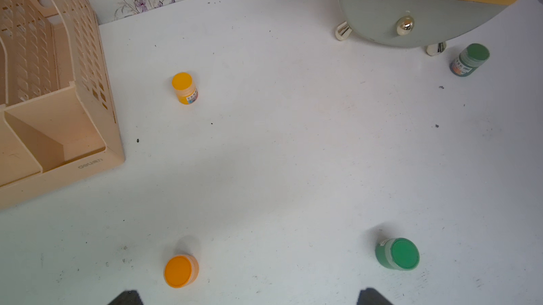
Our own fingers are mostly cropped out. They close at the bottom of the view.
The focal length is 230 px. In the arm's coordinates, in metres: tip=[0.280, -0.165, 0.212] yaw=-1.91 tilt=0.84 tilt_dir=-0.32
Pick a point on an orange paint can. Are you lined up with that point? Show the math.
Orange paint can: pixel (180, 271)
Where the gripper would land if it went straight down: (252, 277)
Offset right in the picture ≈ -0.082 m
Offset up in the picture ≈ 0.008 m
Picture right, in the arm's axes = (cos(yaw), sin(yaw)) = (cos(-1.91), sin(-1.91)) = (-0.333, -0.943)
Picture up, in the arm's axes = (-sin(yaw), cos(yaw)) = (0.943, -0.333)
Move = offset right × picture right + offset up × picture up = -0.082 × (-0.333, -0.943) + 0.008 × (0.943, -0.333) = (0.035, 0.075) m
New position = tip + move = (0.280, -0.165) + (0.035, 0.075) = (0.315, -0.090) m
Distance to move = √(0.035² + 0.075²) = 0.083 m
Lined up (within 0.02 m)? 0.083 ≥ 0.02, so no
